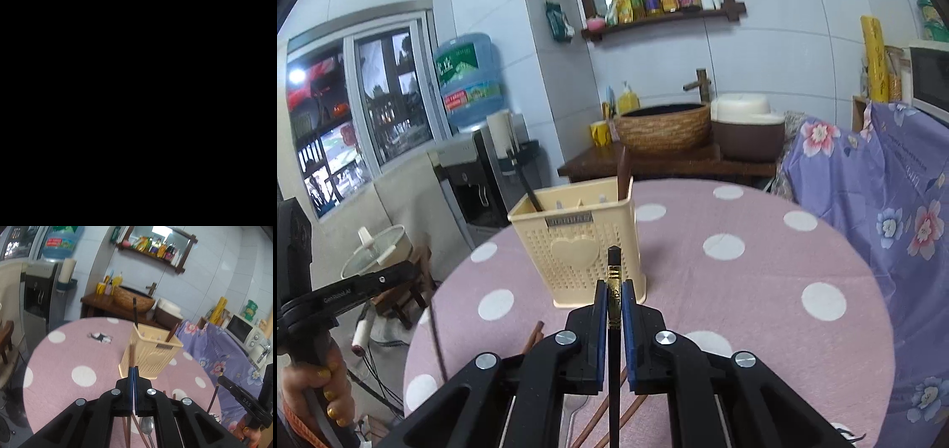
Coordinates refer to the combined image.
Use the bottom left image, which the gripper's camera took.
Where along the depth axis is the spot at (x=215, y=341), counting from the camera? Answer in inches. About 37.2in
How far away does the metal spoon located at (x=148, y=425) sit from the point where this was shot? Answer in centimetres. About 20.7cm
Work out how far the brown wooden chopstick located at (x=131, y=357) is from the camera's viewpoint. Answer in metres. About 0.176m
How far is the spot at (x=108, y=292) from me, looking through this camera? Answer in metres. About 1.051m
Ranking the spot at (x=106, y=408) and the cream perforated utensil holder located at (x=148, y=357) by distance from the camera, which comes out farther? The cream perforated utensil holder located at (x=148, y=357)
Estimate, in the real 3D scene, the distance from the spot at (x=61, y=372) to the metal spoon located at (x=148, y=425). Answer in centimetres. About 25.9cm
